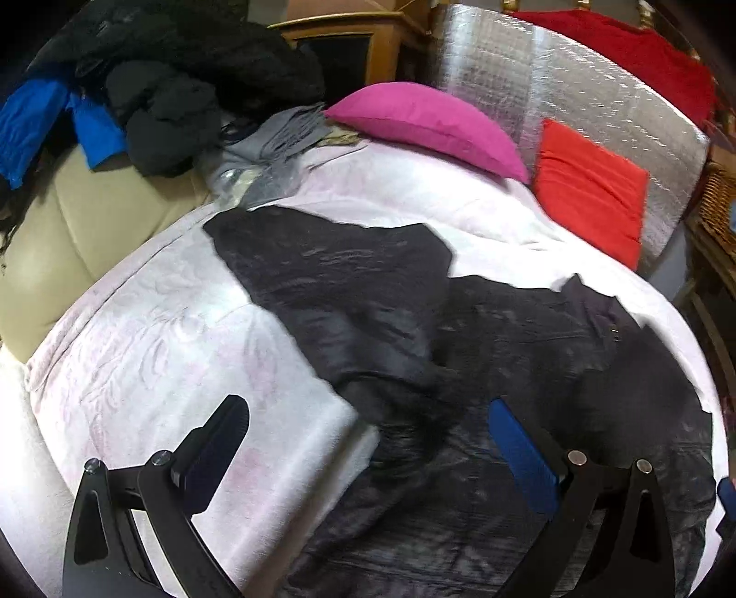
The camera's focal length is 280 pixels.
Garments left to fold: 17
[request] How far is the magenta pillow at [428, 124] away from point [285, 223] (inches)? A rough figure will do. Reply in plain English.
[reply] Roughly 12 inches.
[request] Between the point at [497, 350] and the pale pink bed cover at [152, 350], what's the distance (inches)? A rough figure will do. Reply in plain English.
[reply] Just about 13 inches.
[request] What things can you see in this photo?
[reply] There are two cushions, a dark garment on a pale cover, a shiny silver panel, a pile of clothes, a wicker basket and gripper jaws.
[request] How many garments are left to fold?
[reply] There are 17 garments left to fold.
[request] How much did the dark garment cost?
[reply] I can't tell its price from a photo.
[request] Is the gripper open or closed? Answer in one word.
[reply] Open
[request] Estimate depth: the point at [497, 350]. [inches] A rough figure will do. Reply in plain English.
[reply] 9 inches.
